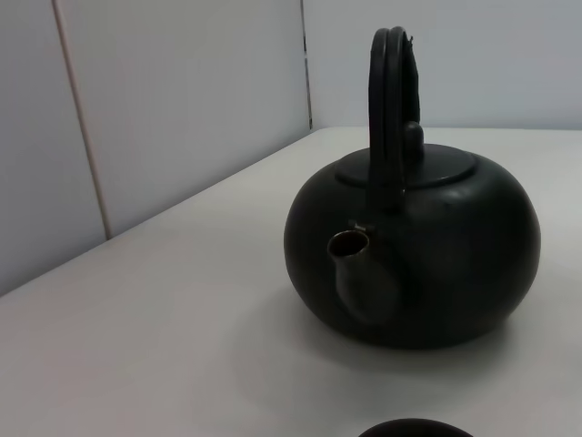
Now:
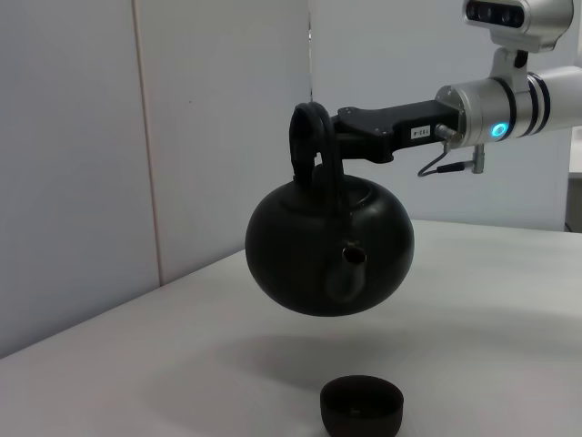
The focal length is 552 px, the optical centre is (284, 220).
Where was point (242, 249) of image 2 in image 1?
[221, 180]
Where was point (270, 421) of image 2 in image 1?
out of view
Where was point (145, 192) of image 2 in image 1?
[65, 109]
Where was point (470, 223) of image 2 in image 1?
[512, 127]
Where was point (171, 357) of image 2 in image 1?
[105, 362]
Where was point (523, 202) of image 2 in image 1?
out of view
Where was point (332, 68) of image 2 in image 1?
out of view
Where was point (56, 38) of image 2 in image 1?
out of view
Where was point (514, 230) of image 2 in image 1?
[572, 133]
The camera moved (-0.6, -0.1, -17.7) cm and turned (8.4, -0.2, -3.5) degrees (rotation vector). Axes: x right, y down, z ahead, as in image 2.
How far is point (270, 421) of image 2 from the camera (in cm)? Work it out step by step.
In image 1: out of view, so can't triangulate
Estimated depth ≈ 36.4 cm
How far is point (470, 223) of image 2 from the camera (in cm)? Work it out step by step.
In image 1: (512, 127)
Lens distortion: small
Corrected for the turn = (512, 127) rotated by (-8.4, 0.2, 3.5) degrees = (514, 223)
Disparity in x = 514 - 470 = 44 px
Pixels from centre = 514 - 284 = 230 px
Depth = (focal length * move right - pixels from centre * move ahead) / disparity = (552 * (-0.6) - 230 * (-17.7)) / 44 = (-331.2 - (-4071)) / 44 = 3739.8 / 44 = 85.0 cm
